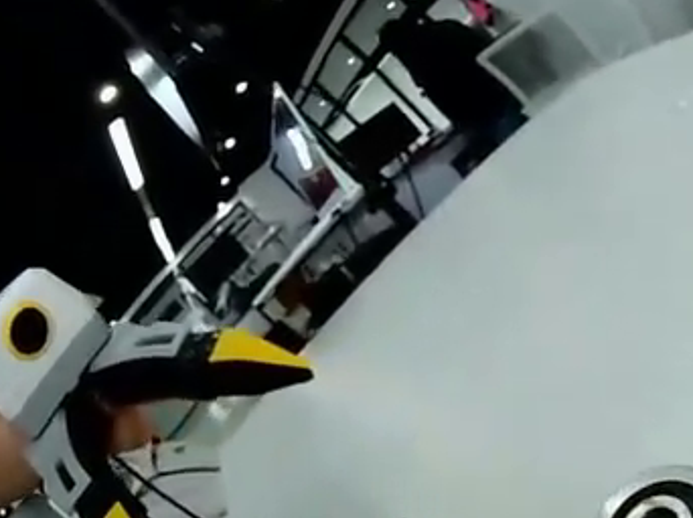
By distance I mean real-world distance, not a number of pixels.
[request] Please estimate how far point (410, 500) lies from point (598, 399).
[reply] about 101 mm
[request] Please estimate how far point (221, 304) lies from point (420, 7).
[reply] about 2863 mm
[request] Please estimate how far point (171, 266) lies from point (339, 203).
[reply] about 4064 mm
